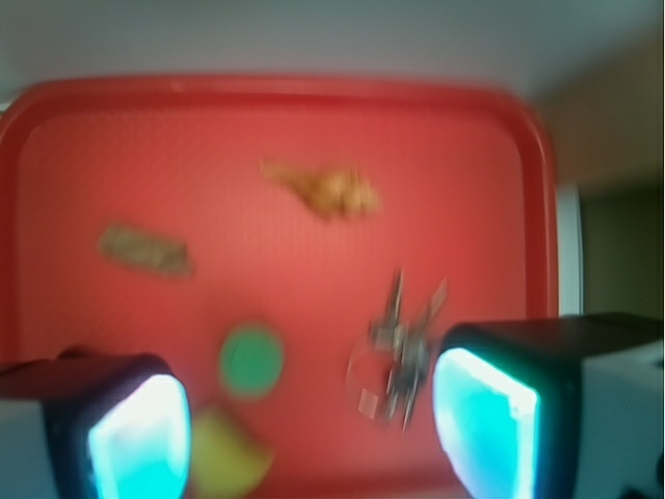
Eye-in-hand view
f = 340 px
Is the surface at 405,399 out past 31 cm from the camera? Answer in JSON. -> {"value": false}
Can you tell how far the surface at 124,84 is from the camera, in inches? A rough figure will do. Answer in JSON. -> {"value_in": 8}
